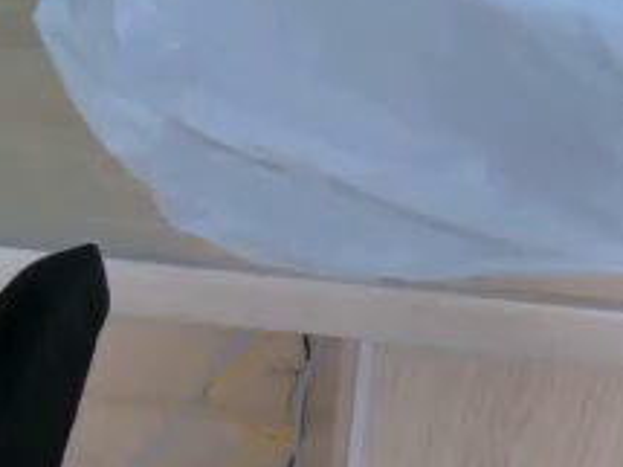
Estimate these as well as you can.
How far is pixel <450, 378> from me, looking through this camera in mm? I'd estimate 273 millimeters.
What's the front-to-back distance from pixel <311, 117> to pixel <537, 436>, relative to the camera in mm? 100 millimeters farther.
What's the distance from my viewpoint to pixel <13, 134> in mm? The depth is 289 millimeters.
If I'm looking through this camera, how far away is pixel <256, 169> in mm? Roughly 193 millimeters.
